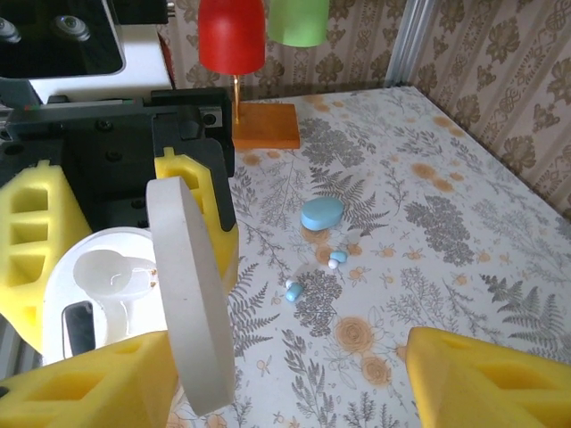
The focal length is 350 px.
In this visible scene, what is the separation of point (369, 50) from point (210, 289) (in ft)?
2.751

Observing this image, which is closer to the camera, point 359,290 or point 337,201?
point 359,290

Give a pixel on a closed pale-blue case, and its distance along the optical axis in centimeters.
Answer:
[321,213], 46.2 centimeters

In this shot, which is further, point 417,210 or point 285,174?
point 285,174

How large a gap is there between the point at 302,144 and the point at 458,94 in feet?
1.185

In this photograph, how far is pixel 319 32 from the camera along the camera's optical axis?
0.469 m

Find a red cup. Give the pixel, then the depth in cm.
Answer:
[233,34], 38.7 cm

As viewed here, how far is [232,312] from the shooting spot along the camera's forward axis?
0.383 m

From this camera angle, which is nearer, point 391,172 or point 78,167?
point 78,167

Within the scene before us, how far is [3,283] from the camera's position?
0.340 ft

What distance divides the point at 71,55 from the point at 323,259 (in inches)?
14.51

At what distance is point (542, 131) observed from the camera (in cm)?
55.5

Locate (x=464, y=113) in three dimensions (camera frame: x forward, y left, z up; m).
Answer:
(0.701, -0.358, 0.203)

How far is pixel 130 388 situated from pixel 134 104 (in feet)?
0.370

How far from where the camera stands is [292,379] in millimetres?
339

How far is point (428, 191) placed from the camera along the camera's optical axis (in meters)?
0.547

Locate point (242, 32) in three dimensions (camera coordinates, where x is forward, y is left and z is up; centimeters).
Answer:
(39.0, 5.2, 20.4)

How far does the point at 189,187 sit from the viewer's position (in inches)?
5.24

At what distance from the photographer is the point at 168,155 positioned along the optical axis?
13.0 cm

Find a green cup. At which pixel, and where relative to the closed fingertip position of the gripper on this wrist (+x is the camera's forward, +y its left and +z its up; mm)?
[299,20], offset (355, -13, 287)
